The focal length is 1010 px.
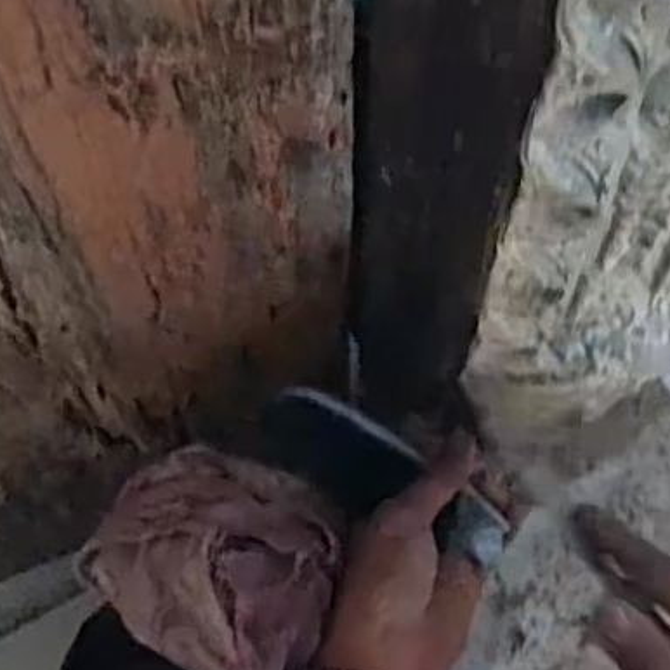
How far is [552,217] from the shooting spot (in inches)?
14.77

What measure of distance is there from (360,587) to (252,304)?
0.167m

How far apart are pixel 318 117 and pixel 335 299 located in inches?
6.72

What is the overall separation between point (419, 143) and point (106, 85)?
0.425ft

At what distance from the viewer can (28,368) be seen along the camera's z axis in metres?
0.542

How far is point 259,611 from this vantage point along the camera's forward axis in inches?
18.94

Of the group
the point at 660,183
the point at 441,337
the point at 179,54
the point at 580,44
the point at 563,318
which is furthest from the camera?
the point at 441,337

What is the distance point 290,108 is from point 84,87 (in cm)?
9.3

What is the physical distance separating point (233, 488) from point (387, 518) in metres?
0.083

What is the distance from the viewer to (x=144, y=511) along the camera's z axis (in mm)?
527

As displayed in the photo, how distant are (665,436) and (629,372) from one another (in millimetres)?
320

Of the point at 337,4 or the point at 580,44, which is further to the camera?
the point at 337,4

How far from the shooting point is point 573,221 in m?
0.373

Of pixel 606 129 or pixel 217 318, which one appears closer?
pixel 606 129

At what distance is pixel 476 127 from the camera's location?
1.216ft

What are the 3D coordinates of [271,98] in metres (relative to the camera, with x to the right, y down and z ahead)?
(-0.027, -0.099, 0.426)

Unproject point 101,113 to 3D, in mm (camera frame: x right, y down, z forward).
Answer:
(-91, -87, 398)

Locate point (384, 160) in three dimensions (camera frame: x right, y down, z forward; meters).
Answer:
(0.023, -0.082, 0.475)

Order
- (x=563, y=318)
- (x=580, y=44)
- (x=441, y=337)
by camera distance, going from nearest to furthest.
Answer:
1. (x=580, y=44)
2. (x=563, y=318)
3. (x=441, y=337)

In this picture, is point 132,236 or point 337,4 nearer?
point 337,4

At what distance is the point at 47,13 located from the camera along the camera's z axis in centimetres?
34.8

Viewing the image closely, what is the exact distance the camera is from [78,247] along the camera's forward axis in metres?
0.463

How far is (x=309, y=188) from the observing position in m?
0.496
